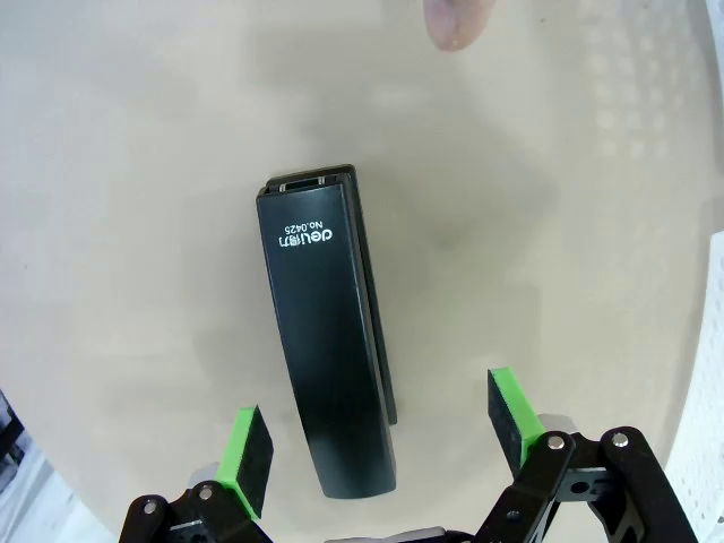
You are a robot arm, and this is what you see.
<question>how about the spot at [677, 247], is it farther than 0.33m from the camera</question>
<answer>No.</answer>
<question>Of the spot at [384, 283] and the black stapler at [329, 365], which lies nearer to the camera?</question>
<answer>The black stapler at [329, 365] is nearer.</answer>
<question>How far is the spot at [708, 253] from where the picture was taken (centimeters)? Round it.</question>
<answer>The spot at [708, 253] sits about 16cm away.</answer>
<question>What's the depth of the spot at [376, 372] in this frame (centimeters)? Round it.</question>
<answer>I'd estimate 13cm.</answer>
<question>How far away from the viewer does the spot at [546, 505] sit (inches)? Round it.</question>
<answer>About 3in from the camera.</answer>
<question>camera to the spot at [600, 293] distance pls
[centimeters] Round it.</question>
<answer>I'd estimate 17cm.</answer>
